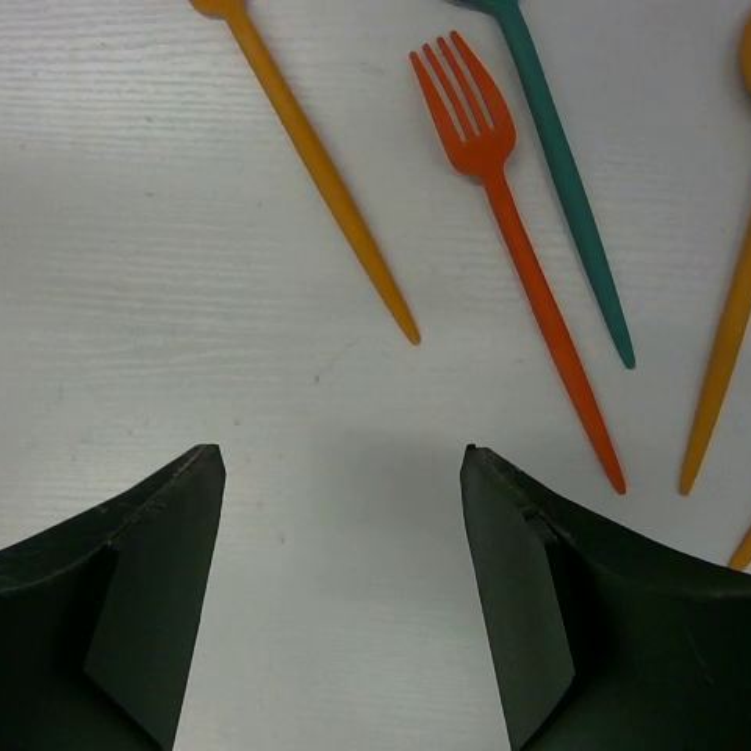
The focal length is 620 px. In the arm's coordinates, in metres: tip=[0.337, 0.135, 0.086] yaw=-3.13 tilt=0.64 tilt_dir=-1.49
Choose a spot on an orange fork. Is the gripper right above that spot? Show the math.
Orange fork: pixel (477, 140)
Where the gripper would land: (354, 378)
Gap right in the picture ~ 0.042 m
Gap up in the picture ~ 0.083 m
Picture right, in the arm's axes = (cos(yaw), sin(yaw)) = (cos(-3.13), sin(-3.13)) = (-1.000, -0.012)
Picture up, in the arm's axes = (-sin(yaw), cos(yaw)) = (0.012, -1.000)
Move = gap right * picture right + gap up * picture up = 0.042 * (-1.000, -0.012) + 0.083 * (0.012, -1.000) = (-0.041, -0.084) m
Target = tip + move = (0.337, 0.135) + (-0.041, -0.084) = (0.296, 0.051) m
Distance to move = sqrt((-0.041)**2 + (-0.084)**2) = 0.093 m
Lined up (within 0.02 m)? 0.093 >= 0.02, so no
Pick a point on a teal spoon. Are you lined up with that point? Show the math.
Teal spoon: pixel (560, 163)
Where the gripper would land: (354, 378)
Gap right in the picture ~ 0.071 m
Gap up in the picture ~ 0.075 m
Picture right, in the arm's axes = (cos(yaw), sin(yaw)) = (cos(-3.13), sin(-3.13)) = (-1.000, -0.012)
Picture up, in the arm's axes = (-sin(yaw), cos(yaw)) = (0.012, -1.000)
Move = gap right * picture right + gap up * picture up = 0.071 * (-1.000, -0.012) + 0.075 * (0.012, -1.000) = (-0.070, -0.076) m
Target = tip + move = (0.337, 0.135) + (-0.070, -0.076) = (0.267, 0.059) m
Distance to move = sqrt((-0.070)**2 + (-0.076)**2) = 0.103 m
Lined up (within 0.02 m)? 0.103 >= 0.02, so no
